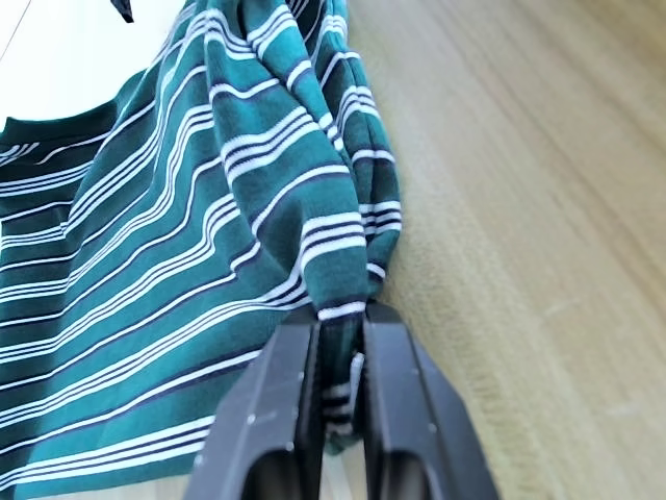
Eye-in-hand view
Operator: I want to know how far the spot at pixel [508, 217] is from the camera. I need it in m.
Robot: About 0.091 meters
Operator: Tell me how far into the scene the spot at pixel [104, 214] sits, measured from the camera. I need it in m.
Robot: About 0.180 meters
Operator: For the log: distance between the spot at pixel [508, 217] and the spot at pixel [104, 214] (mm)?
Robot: About 203 millimeters
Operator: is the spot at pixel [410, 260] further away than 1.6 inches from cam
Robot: Yes
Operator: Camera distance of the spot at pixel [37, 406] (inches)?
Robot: About 6.4 inches
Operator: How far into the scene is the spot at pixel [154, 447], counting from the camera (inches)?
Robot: About 4.3 inches
